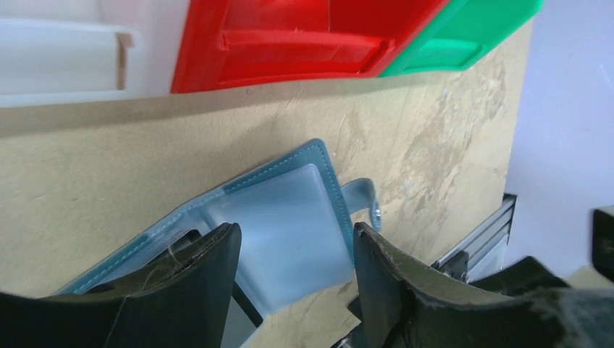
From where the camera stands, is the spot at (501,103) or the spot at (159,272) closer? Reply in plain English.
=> Comparing the spot at (501,103) and the spot at (159,272), the smaller distance from the camera belongs to the spot at (159,272).
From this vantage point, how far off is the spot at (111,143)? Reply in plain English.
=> In camera coordinates, the spot at (111,143) has a depth of 130mm.
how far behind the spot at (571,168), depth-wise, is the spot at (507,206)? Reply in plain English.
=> Seen from the camera, the spot at (507,206) lies further off than the spot at (571,168) by about 78mm.
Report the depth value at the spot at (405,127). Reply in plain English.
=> The camera is separated from the spot at (405,127) by 277mm.
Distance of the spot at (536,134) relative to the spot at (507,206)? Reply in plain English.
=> A string stretched from the spot at (507,206) to the spot at (536,134) would measure 131mm.
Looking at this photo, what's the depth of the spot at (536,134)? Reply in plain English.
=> The depth at the spot at (536,134) is 479mm.
